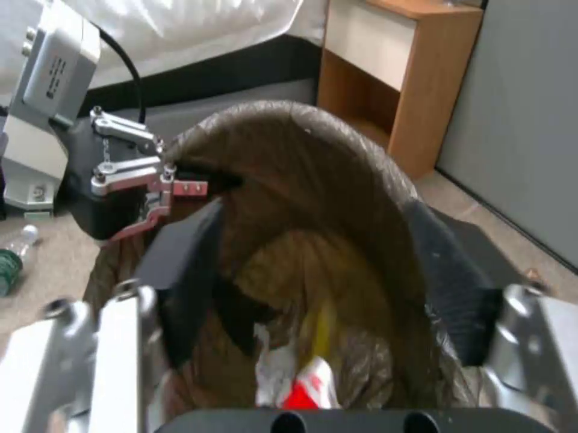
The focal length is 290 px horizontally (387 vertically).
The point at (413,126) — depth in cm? Roughly 98.8 cm
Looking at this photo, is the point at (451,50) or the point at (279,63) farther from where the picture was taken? The point at (279,63)
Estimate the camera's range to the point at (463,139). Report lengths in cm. Roughly 109.7 cm
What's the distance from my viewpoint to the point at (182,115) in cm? Roughly 92.6 cm
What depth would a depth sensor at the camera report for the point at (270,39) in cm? Roughly 101.1 cm
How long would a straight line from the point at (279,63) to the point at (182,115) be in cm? Roughly 37.4 cm
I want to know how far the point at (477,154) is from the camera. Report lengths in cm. Roughly 106.4 cm
